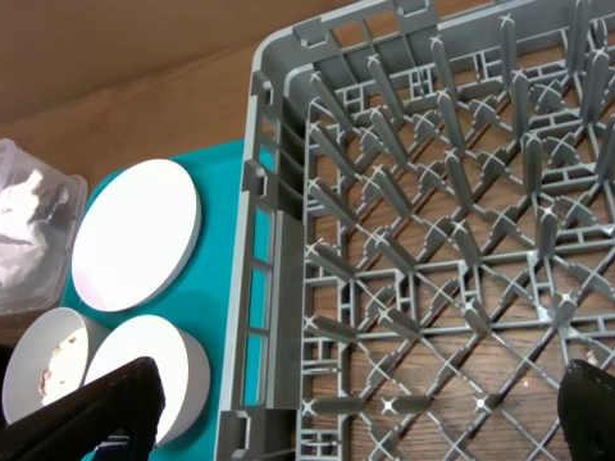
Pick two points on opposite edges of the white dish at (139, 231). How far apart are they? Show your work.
Real size: about 18.6 cm
Edge pixels: (91, 305), (183, 168)
Size in pixels = sqrt((183 - 91)^2 + (305 - 168)^2) = 165 px
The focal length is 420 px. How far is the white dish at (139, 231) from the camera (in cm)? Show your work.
Distance from the camera = focal length * real size / size in pixels = 420 * 18.6 / 165 = 47.3 cm
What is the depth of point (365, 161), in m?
0.41
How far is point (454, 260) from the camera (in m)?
0.34
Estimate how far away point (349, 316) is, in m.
0.36
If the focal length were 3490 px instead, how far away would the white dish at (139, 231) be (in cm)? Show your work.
Distance from the camera = focal length * real size / size in pixels = 3490 * 18.6 / 165 = 393.4 cm
